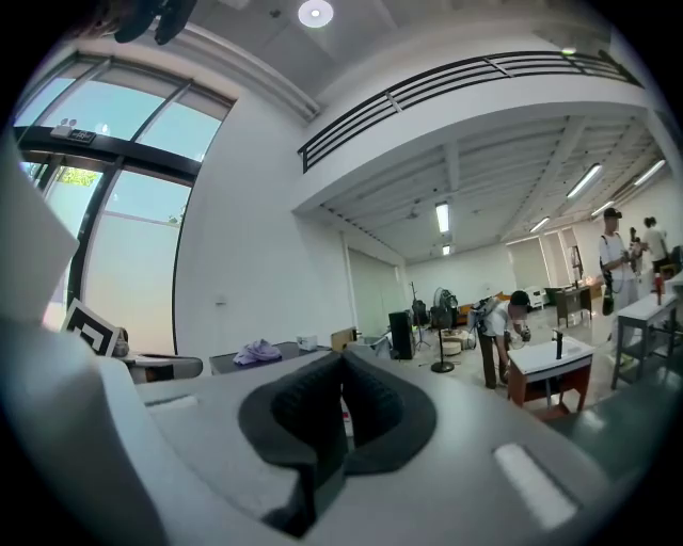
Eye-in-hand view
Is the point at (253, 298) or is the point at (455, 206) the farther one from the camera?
the point at (455, 206)
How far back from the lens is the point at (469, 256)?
4.26 metres
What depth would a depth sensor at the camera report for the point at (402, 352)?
3.07 metres
